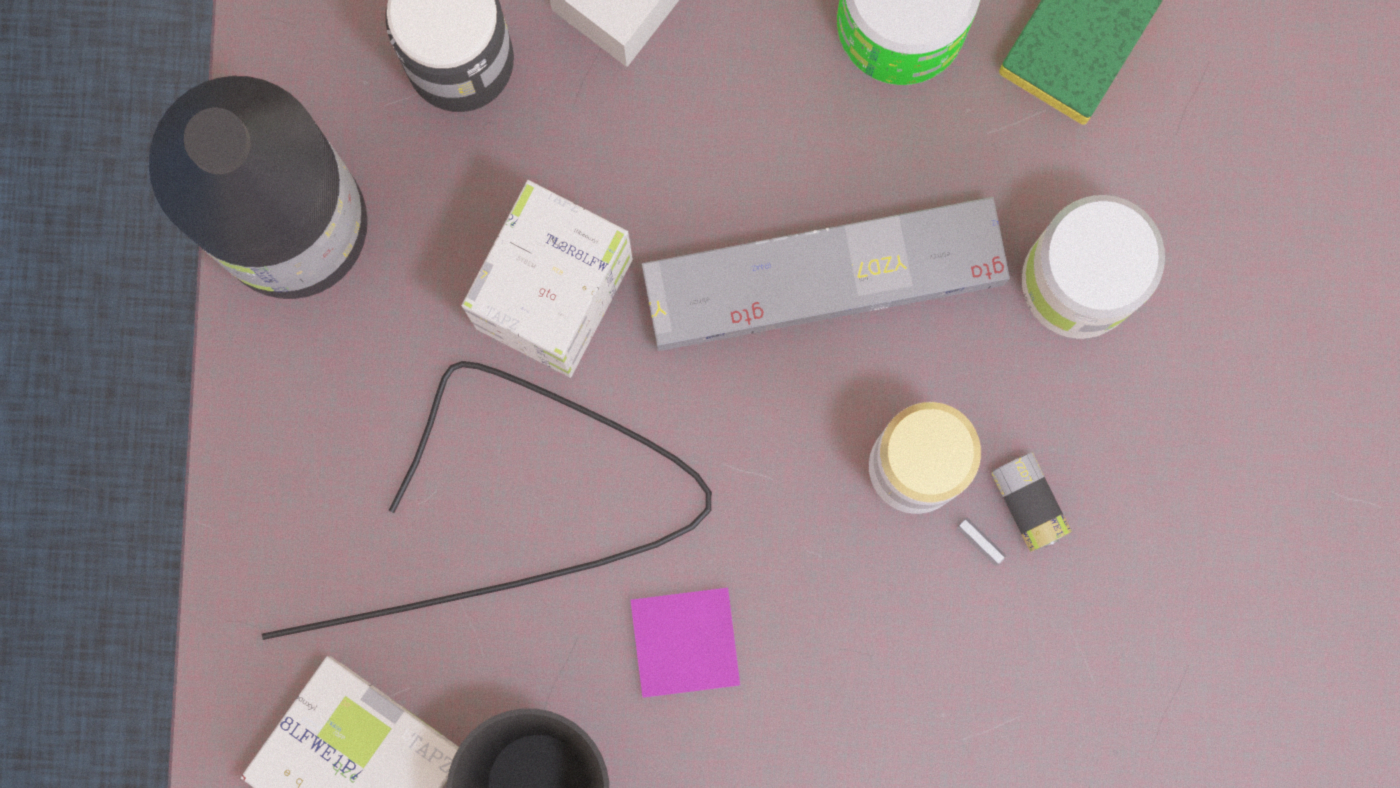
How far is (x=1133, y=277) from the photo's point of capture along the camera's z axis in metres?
1.880

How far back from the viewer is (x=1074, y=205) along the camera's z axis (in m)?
1.885

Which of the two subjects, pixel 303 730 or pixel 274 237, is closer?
pixel 274 237

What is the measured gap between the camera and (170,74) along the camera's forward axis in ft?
8.742

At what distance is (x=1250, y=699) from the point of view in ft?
6.509

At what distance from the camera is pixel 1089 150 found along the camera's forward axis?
2.009 m

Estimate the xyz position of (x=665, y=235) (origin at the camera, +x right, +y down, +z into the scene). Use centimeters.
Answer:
(-2.0, -9.0, 200.5)

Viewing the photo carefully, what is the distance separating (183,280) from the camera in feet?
8.701

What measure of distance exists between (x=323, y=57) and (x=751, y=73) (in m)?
0.244

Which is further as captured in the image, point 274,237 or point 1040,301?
point 1040,301

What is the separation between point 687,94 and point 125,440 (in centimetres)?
78.6

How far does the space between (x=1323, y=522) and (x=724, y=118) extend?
16.05 inches

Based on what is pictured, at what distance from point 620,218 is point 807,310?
0.124m

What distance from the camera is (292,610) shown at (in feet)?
6.522

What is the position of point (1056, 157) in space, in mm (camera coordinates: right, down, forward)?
(202, -134, 2009)

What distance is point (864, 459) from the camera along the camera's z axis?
6.545ft
